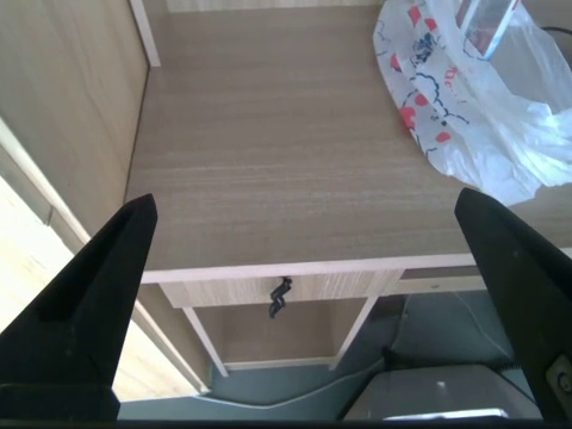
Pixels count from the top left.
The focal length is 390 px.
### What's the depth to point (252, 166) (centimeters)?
45.9 cm.

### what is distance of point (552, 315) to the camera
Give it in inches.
3.4 in.

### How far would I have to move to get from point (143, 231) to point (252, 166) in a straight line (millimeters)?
347 mm.

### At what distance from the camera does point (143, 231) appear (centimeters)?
11.8 cm.

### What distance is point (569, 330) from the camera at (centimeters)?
8.3 cm.

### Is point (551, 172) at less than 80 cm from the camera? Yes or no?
Yes.

